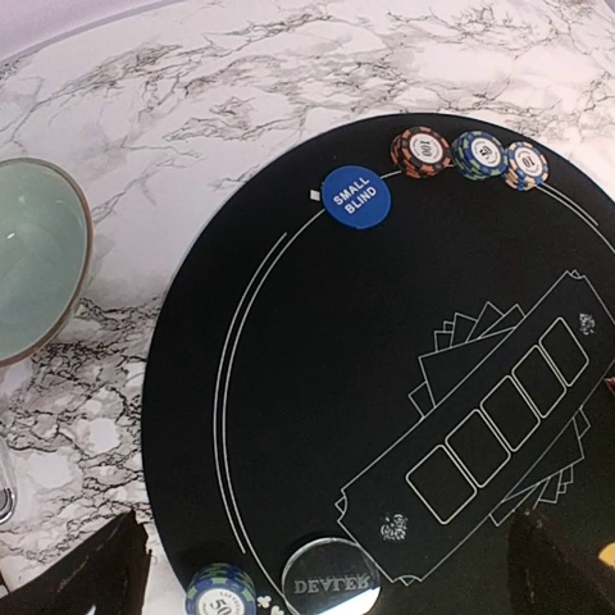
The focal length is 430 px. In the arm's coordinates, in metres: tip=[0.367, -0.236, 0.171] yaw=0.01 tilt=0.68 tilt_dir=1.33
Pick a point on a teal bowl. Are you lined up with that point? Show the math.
Teal bowl: at (4, 253)
Where the gripper would land, going straight down: (275, 466)
Error right in the picture ≈ -0.173 m
Error up in the picture ≈ 0.121 m
Picture right, in the arm's axes = (cos(yaw), sin(yaw)) = (cos(0.01), sin(0.01)) = (1.000, 0.010)
Picture up, in the arm's axes = (-sin(yaw), cos(yaw)) = (-0.010, 1.000)
Move = error right * picture right + error up * picture up = -0.173 * (1.000, 0.010) + 0.121 * (-0.010, 1.000) = (-0.174, 0.119) m
Goal = tip + move = (0.367, -0.236) + (-0.174, 0.119) = (0.193, -0.117) m
Distance to move = sqrt((-0.174)^2 + 0.119^2) = 0.211 m
Lined up (within 0.02 m)? 0.211 >= 0.02, so no
